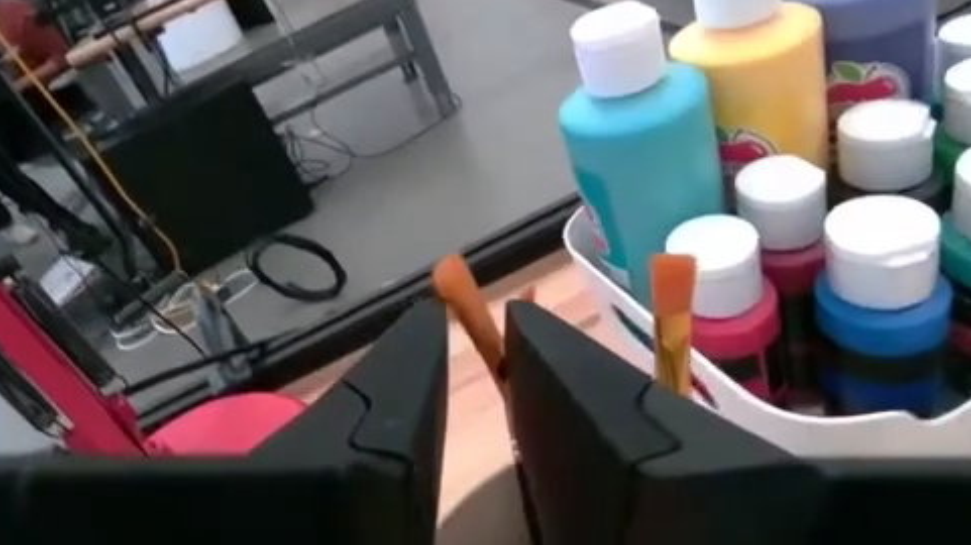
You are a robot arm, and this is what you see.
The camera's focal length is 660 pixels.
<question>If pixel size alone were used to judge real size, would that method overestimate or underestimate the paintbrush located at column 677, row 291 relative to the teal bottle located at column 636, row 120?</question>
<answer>Overestimate.</answer>
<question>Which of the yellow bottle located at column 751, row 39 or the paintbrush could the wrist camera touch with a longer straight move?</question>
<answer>The yellow bottle.</answer>
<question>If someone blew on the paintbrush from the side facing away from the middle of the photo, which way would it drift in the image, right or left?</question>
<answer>Left.</answer>
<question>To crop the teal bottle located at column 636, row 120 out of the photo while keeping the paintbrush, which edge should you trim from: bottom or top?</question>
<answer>Top.</answer>
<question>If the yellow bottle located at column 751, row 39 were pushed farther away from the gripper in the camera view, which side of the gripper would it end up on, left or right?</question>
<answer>Right.</answer>
